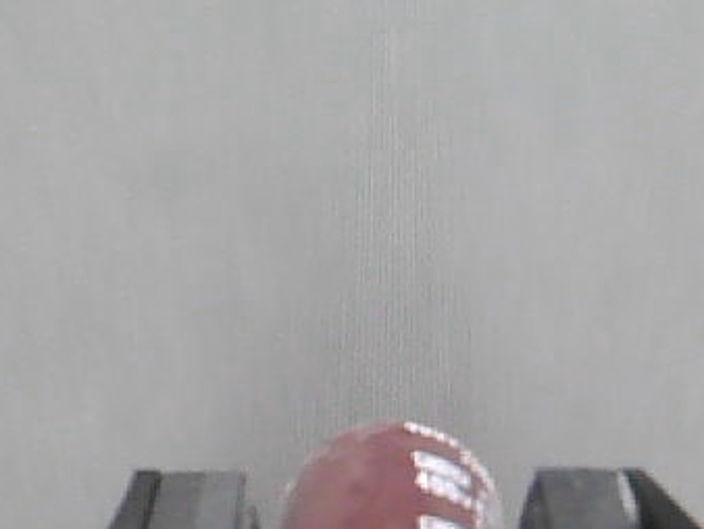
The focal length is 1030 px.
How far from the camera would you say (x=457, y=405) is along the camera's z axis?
0.378 meters

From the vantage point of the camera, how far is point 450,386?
0.383 m

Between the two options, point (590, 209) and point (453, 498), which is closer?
point (453, 498)

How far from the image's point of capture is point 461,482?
123mm

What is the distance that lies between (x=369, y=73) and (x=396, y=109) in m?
0.026

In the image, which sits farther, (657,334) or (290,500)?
(657,334)

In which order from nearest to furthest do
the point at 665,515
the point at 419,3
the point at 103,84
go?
the point at 665,515 < the point at 103,84 < the point at 419,3

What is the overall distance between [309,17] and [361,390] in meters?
0.207

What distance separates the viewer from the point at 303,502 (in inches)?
4.93

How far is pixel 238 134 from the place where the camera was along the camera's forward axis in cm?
45.7

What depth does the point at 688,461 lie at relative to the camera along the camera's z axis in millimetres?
368

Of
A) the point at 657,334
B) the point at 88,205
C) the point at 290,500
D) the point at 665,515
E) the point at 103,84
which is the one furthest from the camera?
the point at 103,84

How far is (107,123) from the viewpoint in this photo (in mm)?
458

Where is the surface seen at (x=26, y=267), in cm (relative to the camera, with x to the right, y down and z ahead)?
(-12.8, 0.1, 41.1)

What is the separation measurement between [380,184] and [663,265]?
0.123 metres

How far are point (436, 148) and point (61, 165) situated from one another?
161mm

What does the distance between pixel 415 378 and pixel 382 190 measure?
9.3 cm

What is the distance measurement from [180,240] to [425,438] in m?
0.299

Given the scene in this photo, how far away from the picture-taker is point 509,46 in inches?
19.43

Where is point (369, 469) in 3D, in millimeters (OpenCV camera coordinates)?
(2, 25, 123)

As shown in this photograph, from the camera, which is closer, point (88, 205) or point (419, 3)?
point (88, 205)

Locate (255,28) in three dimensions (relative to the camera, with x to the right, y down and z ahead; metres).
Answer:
(-0.046, -0.114, 0.497)

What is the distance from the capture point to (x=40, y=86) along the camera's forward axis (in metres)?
0.470
